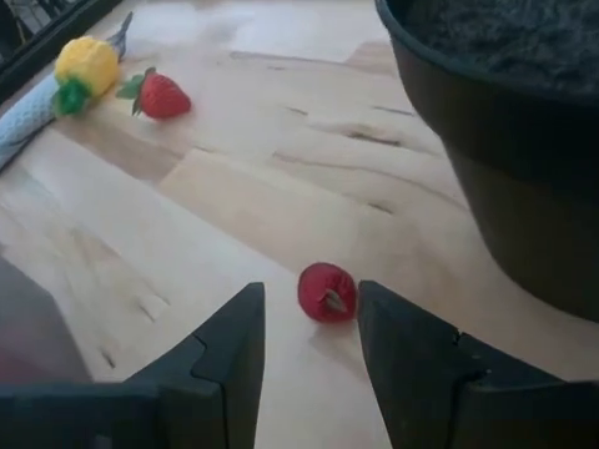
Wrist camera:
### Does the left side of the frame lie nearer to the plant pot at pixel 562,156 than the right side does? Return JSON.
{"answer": "no"}

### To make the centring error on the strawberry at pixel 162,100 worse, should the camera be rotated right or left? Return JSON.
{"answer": "right"}

